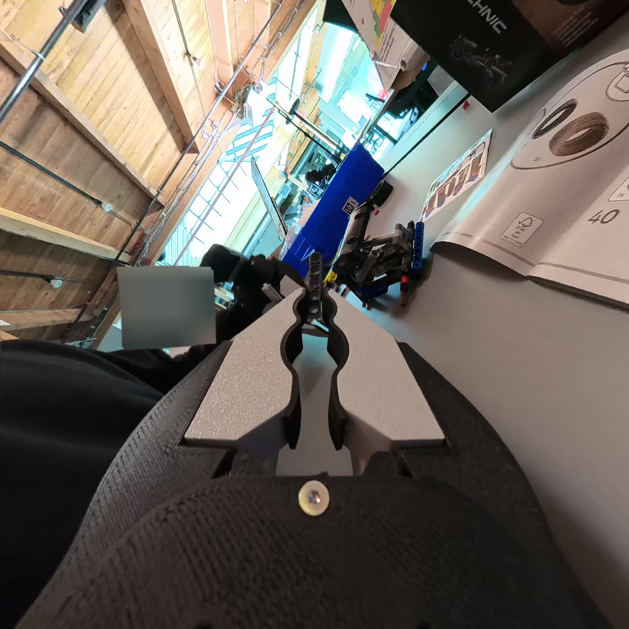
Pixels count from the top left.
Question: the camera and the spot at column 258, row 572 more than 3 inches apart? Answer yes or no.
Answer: No.

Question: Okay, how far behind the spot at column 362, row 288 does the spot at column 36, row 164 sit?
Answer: 94.2 inches.

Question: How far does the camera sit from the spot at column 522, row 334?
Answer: 4.7 inches.

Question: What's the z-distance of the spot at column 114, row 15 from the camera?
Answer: 102.6 inches.

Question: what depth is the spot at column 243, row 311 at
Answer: 16.5 inches.

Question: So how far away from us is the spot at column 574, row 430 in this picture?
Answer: 3.4 inches.

